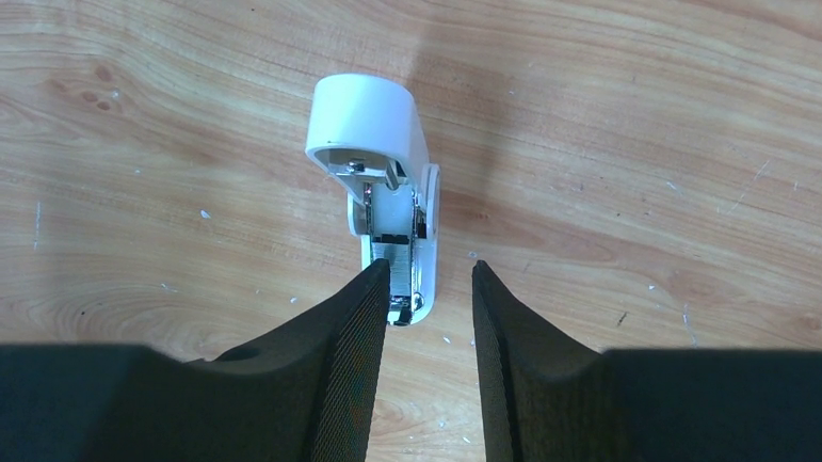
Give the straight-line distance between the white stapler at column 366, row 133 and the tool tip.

0.071 meters

